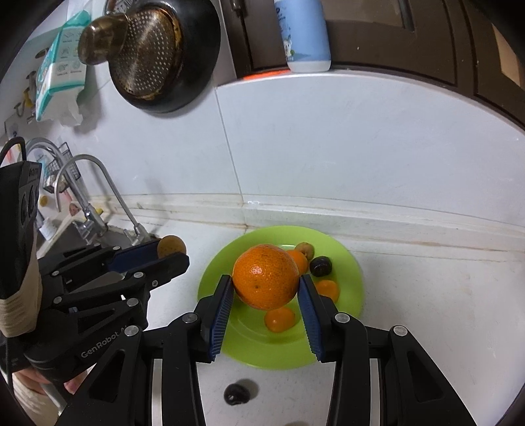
<question>If the image were spun a whole turn in its own plane, would the large orange at pixel column 265, row 274 lie to the left or right of the faucet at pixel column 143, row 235?
A) left B) right</question>
<answer>B</answer>
<question>Assuming they are the same real size, which would fill more of this camera's frame, the large orange at pixel column 265, row 274 or the faucet?
A) the faucet B) the large orange</question>
<answer>B</answer>
<question>If the camera fired its flash, would the faucet catch more of that light than the large orange at pixel column 265, row 274?
A) yes B) no</question>
<answer>B</answer>
<question>Counting the large orange at pixel column 265, row 274 and the faucet, how many lie further left in the image than the faucet: none or one?
A) none B) one</question>
<answer>A</answer>
